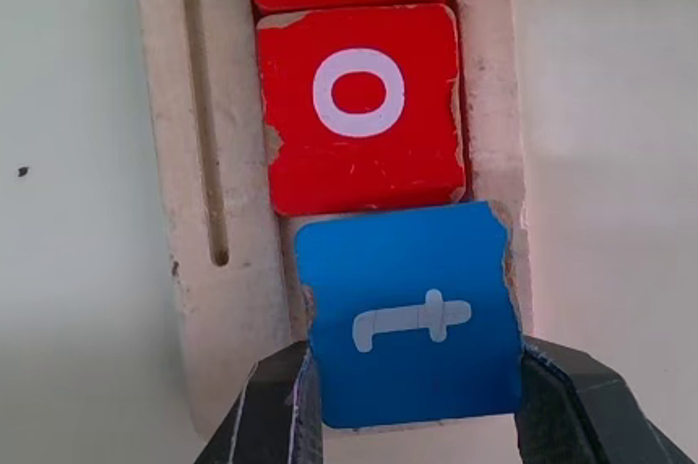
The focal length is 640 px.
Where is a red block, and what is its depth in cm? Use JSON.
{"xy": [359, 83], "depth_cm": 9.9}
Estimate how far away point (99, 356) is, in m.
0.109
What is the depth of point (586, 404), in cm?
7.2
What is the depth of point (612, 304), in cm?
10.9
